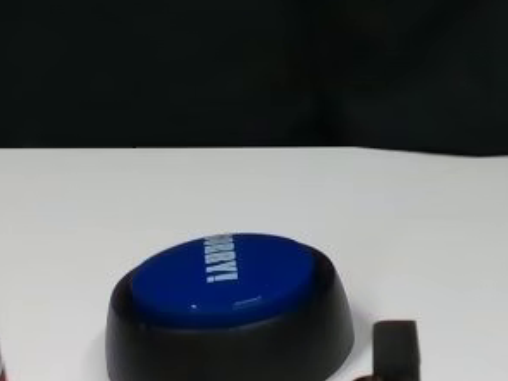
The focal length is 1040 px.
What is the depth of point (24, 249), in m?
0.49
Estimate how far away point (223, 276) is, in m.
0.35
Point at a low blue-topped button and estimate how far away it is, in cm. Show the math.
Location: (217, 281)
Endpoints: (131, 288), (314, 275)
Span in pixels = √((314 − 131)² + (288 − 275)²) = 183 px
True span ≈ 6.3 cm
Depth = focal length × true span / span in pixels = 1040 × 6.3 / 183 = 35.8 cm
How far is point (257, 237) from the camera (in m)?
0.39
